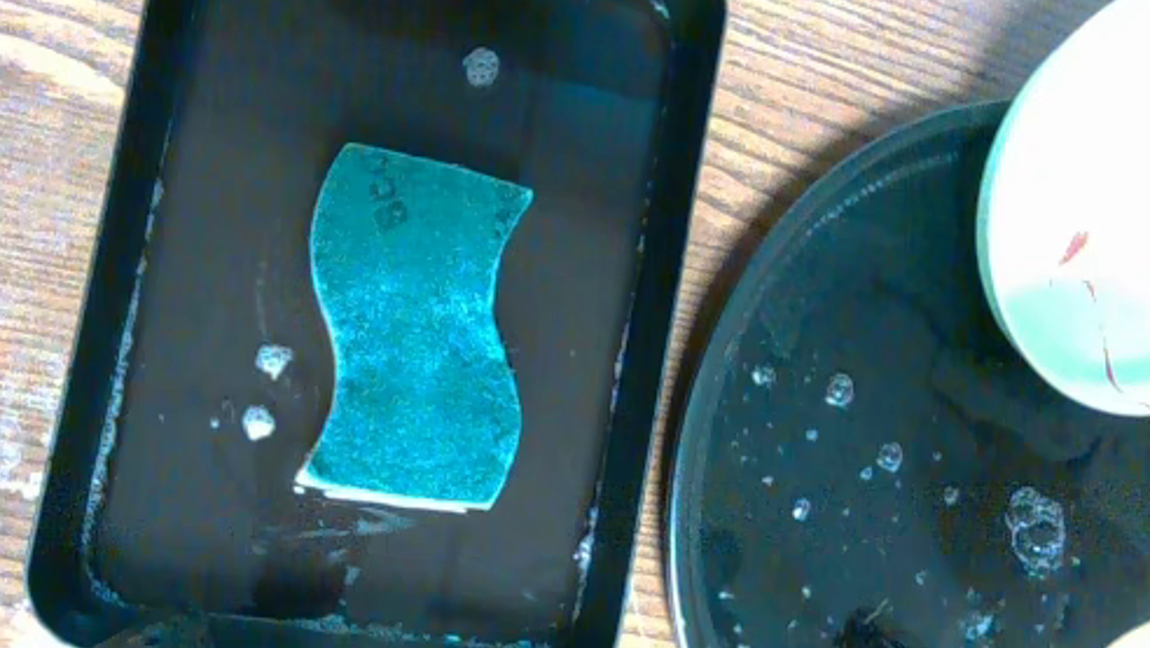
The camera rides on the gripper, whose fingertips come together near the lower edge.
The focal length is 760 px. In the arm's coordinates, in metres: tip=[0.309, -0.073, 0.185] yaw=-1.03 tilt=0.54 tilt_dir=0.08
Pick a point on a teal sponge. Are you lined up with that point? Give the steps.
Teal sponge: pixel (414, 328)
Going straight down, the gripper lands at: (389, 481)
Error right in the image ≈ 0.009 m
Error up in the image ≈ 0.055 m
Image right, in the arm's axes = (cos(yaw), sin(yaw)) = (cos(-1.03), sin(-1.03)) = (0.515, -0.857)
Image up, in the arm's axes = (-sin(yaw), cos(yaw)) = (0.857, 0.515)
Move = error right × image right + error up × image up = 0.009 × (0.515, -0.857) + 0.055 × (0.857, 0.515) = (0.052, 0.021) m
Goal = tip + move = (0.309, -0.073) + (0.052, 0.021) = (0.361, -0.052) m
Length of the move = √(0.052² + 0.021²) = 0.056 m
Lined up (within 0.02 m)? 0.056 ≥ 0.02, so no
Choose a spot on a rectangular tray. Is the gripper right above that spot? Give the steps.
Rectangular tray: pixel (146, 307)
Going straight down, the gripper lands at: (389, 481)
Error right in the image ≈ -0.083 m
Error up in the image ≈ 0.060 m
Image right, in the arm's axes = (cos(yaw), sin(yaw)) = (cos(-1.03), sin(-1.03)) = (0.515, -0.857)
Image up, in the arm's axes = (-sin(yaw), cos(yaw)) = (0.857, 0.515)
Move = error right × image right + error up × image up = -0.083 × (0.515, -0.857) + 0.060 × (0.857, 0.515) = (0.009, 0.102) m
Goal = tip + move = (0.309, -0.073) + (0.009, 0.102) = (0.318, 0.029) m
Length of the move = √(0.009² + 0.102²) = 0.102 m
Lined up (within 0.02 m)? 0.102 ≥ 0.02, so no
